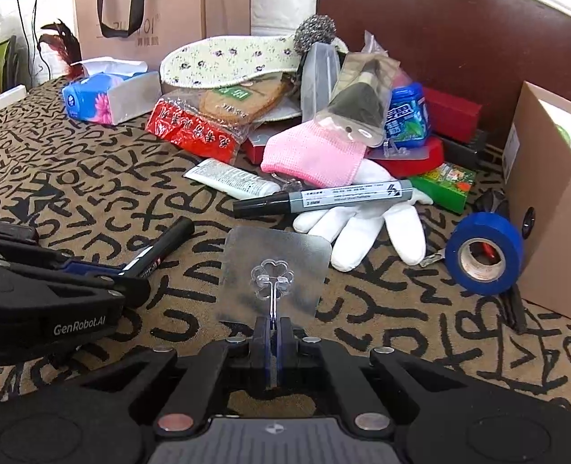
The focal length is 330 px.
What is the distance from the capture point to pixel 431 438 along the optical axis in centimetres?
4.7

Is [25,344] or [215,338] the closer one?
[25,344]

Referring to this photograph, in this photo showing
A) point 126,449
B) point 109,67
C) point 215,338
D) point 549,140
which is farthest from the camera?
point 109,67

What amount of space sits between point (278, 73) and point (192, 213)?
210 mm

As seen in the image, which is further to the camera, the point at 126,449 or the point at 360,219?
the point at 360,219

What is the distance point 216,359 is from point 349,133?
20.5 centimetres

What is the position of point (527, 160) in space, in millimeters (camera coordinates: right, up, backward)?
(233, 71, -256)

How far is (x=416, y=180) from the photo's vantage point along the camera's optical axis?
0.953ft

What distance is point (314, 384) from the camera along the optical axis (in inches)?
3.59

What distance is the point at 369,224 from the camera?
0.824ft

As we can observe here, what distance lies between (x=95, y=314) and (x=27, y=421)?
0.073m

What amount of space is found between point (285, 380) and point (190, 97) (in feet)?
1.018

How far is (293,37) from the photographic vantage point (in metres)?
0.356

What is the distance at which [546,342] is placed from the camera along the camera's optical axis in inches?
6.91

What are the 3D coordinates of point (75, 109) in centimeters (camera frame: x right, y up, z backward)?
(-32.1, 19.4, -42.0)

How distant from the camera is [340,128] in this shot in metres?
0.243

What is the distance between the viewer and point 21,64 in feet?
2.414

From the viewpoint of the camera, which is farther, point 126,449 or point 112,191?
point 112,191

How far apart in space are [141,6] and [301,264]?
45.6 centimetres

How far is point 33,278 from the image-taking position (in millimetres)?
107

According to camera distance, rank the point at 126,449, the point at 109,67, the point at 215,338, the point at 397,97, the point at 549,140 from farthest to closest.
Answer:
the point at 109,67 > the point at 397,97 > the point at 549,140 > the point at 215,338 > the point at 126,449

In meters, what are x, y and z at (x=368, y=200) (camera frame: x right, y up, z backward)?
(0.064, 0.024, -0.253)
